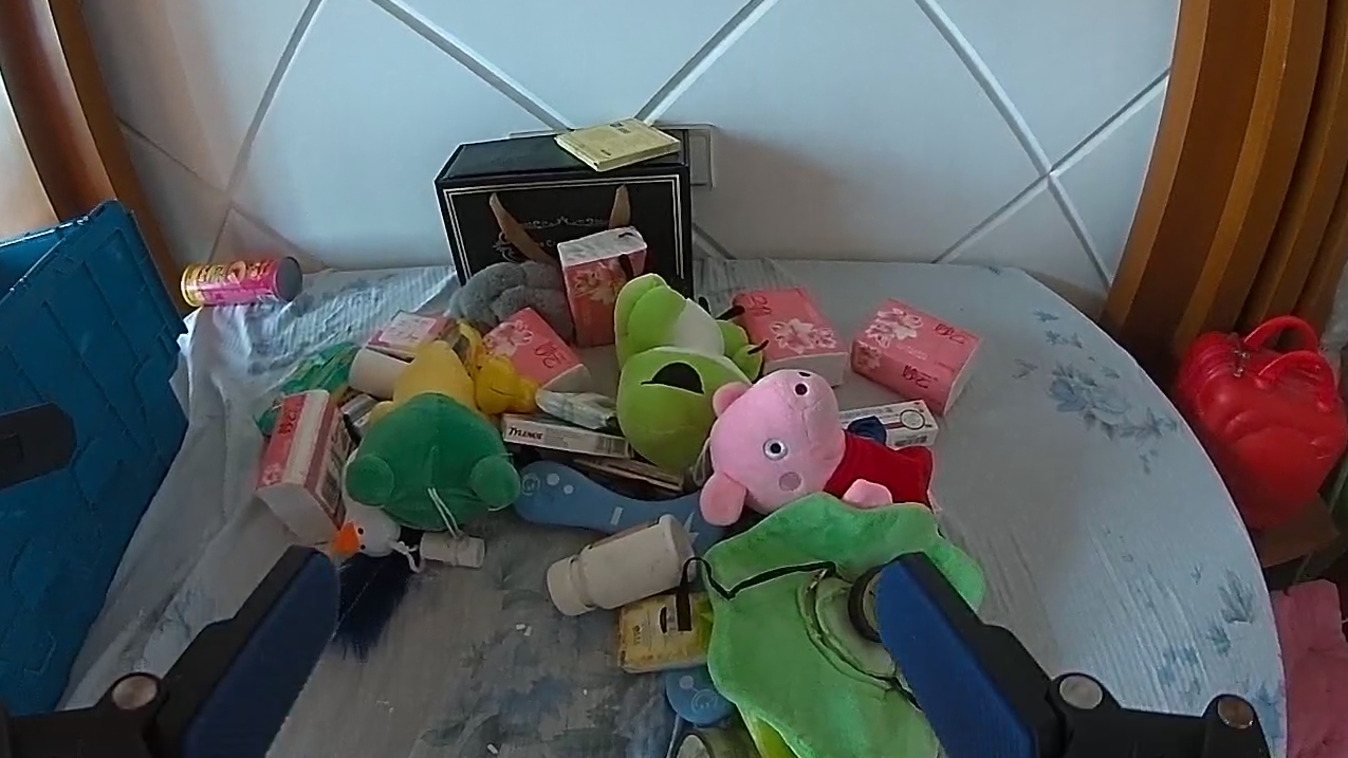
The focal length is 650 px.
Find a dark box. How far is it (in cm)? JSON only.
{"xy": [547, 187], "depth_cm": 67.9}
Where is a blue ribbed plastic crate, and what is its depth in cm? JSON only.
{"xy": [65, 316], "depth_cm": 43.0}
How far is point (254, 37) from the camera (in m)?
0.707
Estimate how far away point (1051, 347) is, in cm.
64.5
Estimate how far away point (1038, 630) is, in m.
0.405
